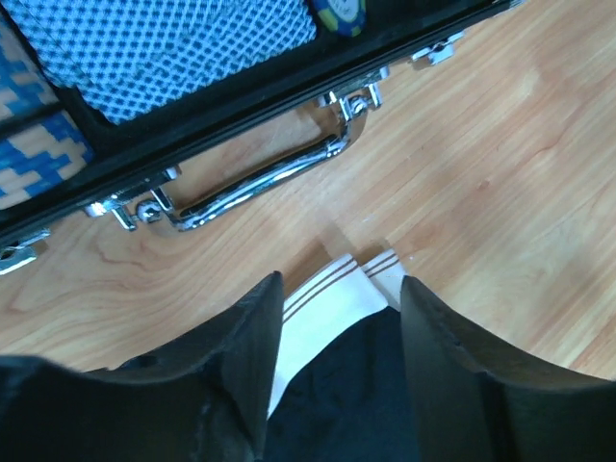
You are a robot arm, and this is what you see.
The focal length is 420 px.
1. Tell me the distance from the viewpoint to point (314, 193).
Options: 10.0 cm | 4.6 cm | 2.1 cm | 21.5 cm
21.5 cm
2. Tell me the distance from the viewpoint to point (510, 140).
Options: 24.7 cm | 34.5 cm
24.7 cm
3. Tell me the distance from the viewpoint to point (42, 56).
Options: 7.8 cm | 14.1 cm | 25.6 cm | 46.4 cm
14.1 cm
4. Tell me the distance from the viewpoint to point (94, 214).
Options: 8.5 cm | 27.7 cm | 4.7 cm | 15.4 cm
15.4 cm
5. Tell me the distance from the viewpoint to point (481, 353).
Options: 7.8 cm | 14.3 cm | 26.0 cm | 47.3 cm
7.8 cm
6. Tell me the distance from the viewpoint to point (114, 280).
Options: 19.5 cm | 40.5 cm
19.5 cm
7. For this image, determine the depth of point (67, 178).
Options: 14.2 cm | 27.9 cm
14.2 cm
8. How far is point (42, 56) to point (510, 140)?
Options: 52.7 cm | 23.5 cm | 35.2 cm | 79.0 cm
23.5 cm
